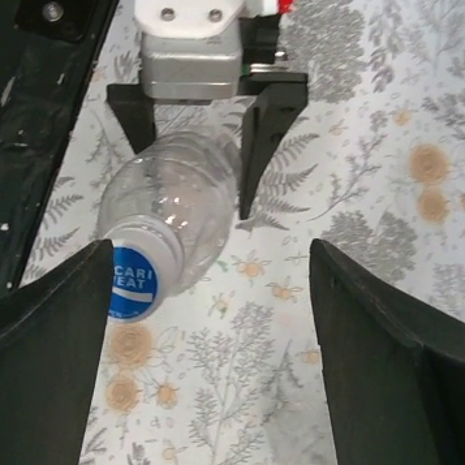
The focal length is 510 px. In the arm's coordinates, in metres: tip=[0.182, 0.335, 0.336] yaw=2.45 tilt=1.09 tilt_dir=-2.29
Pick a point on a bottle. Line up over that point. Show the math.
Bottle: pixel (167, 207)
Where the gripper would land: (193, 284)
Error right in the image ≈ -0.014 m
Error up in the image ≈ 0.021 m
Image right, in the arm's axes = (cos(yaw), sin(yaw)) = (cos(2.45), sin(2.45)) = (-0.770, 0.638)
Image up, in the arm's axes = (-sin(yaw), cos(yaw)) = (-0.638, -0.770)
Move = error right * image right + error up * image up = -0.014 * (-0.770, 0.638) + 0.021 * (-0.638, -0.770) = (-0.003, -0.025) m
Target = tip + move = (0.182, 0.335) + (-0.003, -0.025) = (0.179, 0.310) m
Distance to move = sqrt((-0.003)^2 + (-0.025)^2) = 0.025 m
Lined up before the move (within 0.02 m)? 0.025 >= 0.02, so no
